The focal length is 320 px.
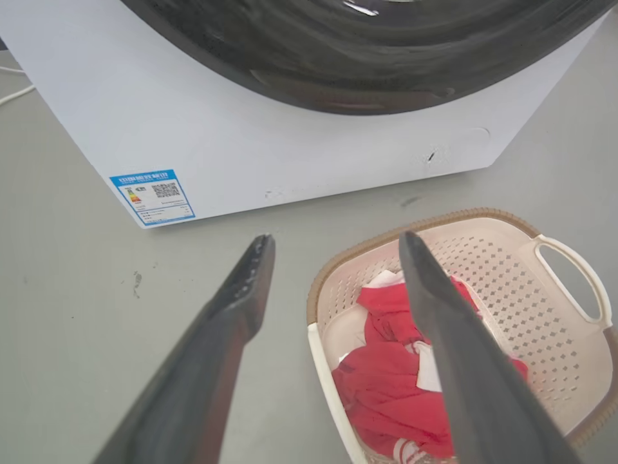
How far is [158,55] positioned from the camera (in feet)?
0.89

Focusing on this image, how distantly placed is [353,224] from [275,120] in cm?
23.4

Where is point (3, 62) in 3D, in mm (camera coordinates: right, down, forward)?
(-711, -394, 756)

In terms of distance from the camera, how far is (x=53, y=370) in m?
0.43

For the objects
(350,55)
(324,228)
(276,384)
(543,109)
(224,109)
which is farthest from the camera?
(543,109)

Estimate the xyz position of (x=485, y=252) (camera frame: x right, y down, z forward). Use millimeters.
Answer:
(245, 29, 415)

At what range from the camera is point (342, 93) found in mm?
296

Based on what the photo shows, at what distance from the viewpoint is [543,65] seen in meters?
0.38

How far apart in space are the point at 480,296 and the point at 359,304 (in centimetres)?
18.6

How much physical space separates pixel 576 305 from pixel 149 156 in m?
0.52

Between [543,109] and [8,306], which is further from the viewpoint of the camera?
[543,109]

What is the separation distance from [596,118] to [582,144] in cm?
11.9

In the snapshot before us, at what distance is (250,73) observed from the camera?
0.27m

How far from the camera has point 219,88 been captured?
0.31 metres

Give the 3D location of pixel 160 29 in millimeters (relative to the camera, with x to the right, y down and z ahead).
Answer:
(-104, -143, 226)

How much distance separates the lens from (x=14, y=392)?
41.3 centimetres

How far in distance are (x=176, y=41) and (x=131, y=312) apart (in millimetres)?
369

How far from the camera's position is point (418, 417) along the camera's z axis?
336 millimetres

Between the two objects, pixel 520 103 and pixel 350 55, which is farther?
pixel 520 103

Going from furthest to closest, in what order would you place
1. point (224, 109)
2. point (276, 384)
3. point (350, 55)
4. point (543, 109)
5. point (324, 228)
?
point (543, 109), point (324, 228), point (276, 384), point (224, 109), point (350, 55)

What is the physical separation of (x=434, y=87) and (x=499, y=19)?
0.264 ft

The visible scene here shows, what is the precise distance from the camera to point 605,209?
542 mm

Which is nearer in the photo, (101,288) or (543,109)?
(101,288)
